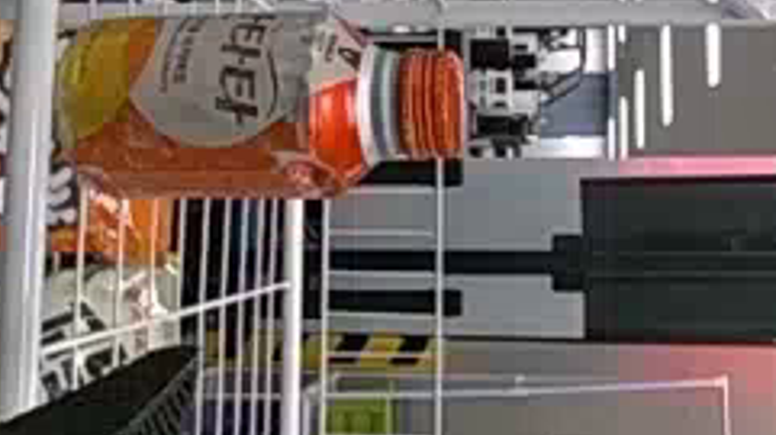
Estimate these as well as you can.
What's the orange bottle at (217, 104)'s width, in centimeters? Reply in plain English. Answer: The real-world width of the orange bottle at (217, 104) is close to 5.8 centimeters.
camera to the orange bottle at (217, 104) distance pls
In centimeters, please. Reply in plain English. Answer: Along the camera's viewing axis, the orange bottle at (217, 104) is 21.7 centimeters out.
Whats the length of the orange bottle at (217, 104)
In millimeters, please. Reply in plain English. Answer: The length of the orange bottle at (217, 104) is about 130 millimeters.
